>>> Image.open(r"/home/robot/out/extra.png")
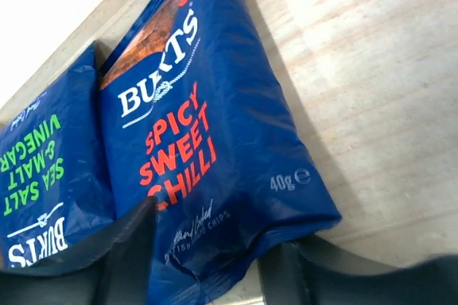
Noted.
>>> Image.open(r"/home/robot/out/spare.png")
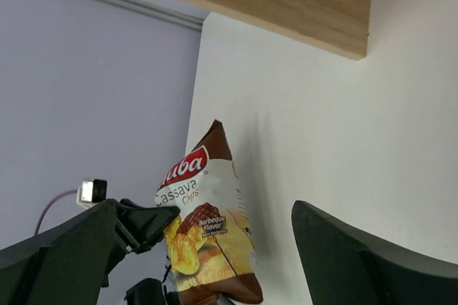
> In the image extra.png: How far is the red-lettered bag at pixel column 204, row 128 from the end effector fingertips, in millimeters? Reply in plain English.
It measures 37 millimetres.
